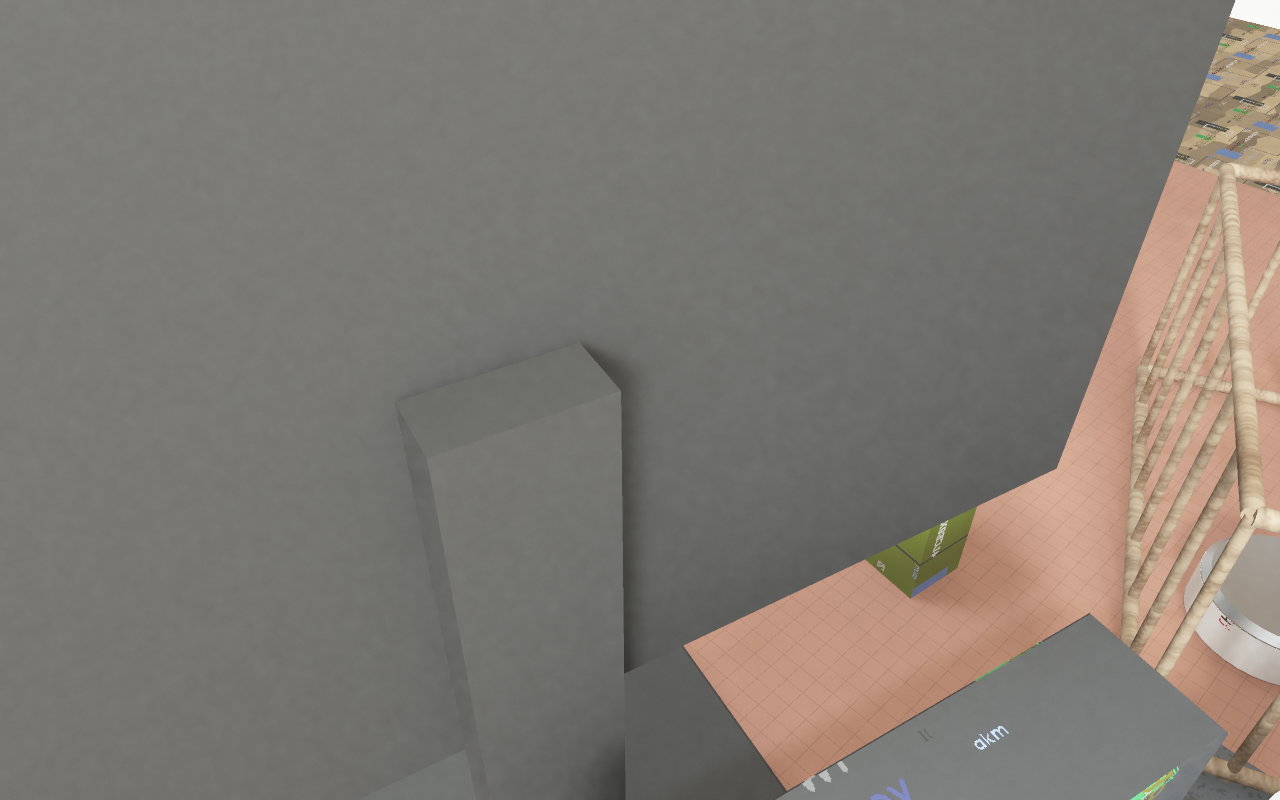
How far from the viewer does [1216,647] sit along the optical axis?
0.526 m

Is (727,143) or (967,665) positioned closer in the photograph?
(727,143)

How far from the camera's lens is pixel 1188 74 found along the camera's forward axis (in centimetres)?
35.6

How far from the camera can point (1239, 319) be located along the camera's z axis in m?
0.483

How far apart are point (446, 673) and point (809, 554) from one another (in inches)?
6.41

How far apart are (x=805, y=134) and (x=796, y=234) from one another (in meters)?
0.033

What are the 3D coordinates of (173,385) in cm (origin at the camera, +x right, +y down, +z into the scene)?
(-10.9, -0.3, 22.7)

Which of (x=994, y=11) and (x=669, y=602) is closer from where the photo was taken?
(x=994, y=11)

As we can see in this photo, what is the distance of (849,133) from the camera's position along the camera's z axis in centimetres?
28.8

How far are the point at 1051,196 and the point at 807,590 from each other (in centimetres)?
28.4

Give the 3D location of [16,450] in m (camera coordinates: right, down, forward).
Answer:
(-0.139, 0.011, 0.217)

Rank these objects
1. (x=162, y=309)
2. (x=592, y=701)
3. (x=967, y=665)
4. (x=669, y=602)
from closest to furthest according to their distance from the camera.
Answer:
(x=162, y=309), (x=592, y=701), (x=669, y=602), (x=967, y=665)

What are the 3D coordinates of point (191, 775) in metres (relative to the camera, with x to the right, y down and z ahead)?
(-0.140, 0.117, 0.304)

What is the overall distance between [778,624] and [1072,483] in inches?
9.18

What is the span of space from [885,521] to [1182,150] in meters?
3.242

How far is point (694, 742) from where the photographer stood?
0.480 metres

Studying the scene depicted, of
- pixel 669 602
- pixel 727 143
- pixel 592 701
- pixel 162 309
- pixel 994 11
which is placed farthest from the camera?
pixel 669 602

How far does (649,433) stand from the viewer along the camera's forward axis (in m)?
0.320

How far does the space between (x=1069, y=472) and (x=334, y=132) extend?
565mm

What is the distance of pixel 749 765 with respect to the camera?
1.545ft

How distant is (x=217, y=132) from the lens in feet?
0.656

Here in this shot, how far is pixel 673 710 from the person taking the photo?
0.494 m

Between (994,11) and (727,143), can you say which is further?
(994,11)
